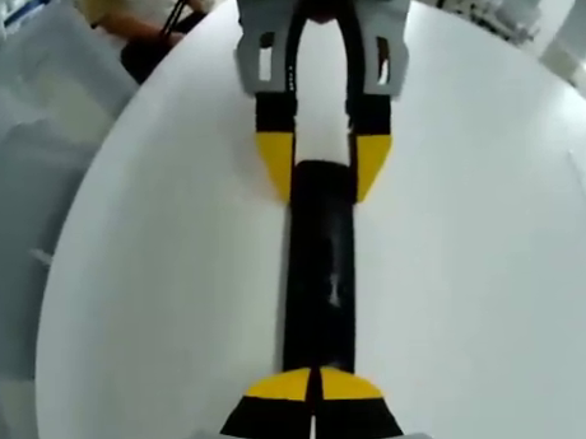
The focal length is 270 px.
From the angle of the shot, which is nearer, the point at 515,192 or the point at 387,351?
the point at 387,351

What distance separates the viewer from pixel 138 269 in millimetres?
154

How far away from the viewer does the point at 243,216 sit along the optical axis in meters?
0.171

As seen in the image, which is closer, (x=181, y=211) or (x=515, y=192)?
(x=181, y=211)

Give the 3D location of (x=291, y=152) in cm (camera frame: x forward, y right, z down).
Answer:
(14.9, -0.1, -3.8)

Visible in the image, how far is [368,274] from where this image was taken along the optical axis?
0.157 m

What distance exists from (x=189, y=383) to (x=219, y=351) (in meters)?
0.028

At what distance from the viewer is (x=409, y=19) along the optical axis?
0.356 metres

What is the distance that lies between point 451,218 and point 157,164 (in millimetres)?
228

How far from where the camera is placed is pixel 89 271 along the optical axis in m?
0.151

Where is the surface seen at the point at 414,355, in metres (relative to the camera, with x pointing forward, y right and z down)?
(0.135, 0.072, 0.081)

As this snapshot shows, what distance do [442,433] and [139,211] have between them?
0.255 m

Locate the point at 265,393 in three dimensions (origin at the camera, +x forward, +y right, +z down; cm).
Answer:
(7.7, -1.0, 5.8)

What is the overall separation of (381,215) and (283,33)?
0.129m

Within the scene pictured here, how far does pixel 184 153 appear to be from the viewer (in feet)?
0.637

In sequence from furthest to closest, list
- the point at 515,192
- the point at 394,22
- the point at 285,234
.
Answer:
the point at 515,192 > the point at 285,234 > the point at 394,22

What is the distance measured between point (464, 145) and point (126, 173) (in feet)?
0.977

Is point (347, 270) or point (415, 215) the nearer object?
point (347, 270)

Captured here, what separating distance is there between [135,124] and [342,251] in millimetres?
216

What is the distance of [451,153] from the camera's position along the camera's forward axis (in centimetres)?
20.6

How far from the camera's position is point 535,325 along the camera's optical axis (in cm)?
13.8

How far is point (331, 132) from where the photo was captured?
0.206 metres

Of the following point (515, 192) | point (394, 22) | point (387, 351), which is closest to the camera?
point (394, 22)
